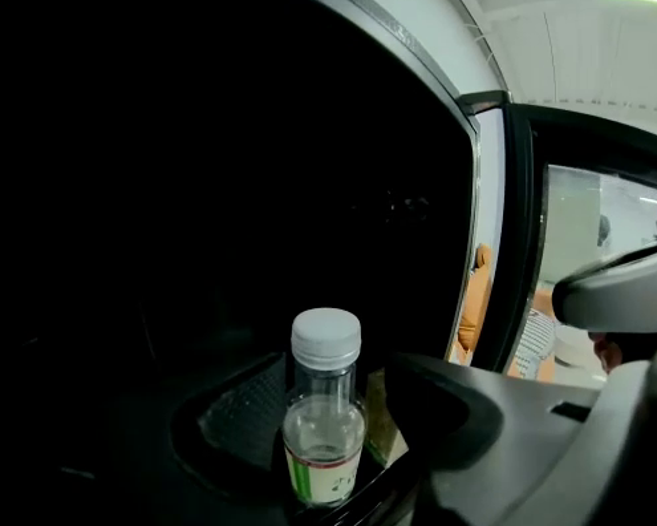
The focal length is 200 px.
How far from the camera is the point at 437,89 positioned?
0.323 feet

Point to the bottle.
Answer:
[323, 431]

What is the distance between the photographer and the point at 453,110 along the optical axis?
116mm

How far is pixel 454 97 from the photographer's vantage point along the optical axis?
4.53 inches

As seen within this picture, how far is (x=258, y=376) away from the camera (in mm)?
62

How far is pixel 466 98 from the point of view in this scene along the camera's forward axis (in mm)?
128
